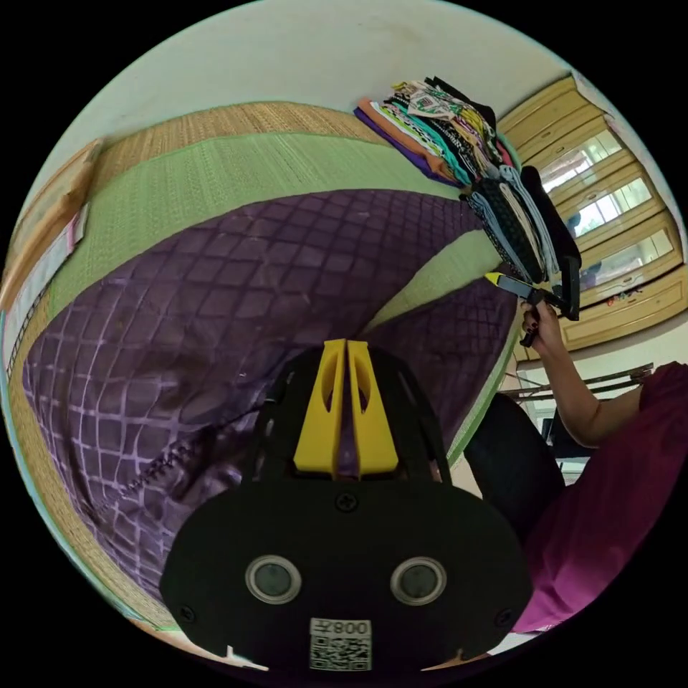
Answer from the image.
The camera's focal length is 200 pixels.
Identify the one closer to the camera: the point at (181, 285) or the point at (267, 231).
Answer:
The point at (181, 285).
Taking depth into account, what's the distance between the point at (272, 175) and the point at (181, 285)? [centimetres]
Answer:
Around 24.8 centimetres.
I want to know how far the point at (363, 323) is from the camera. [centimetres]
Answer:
Around 24.2 centimetres.
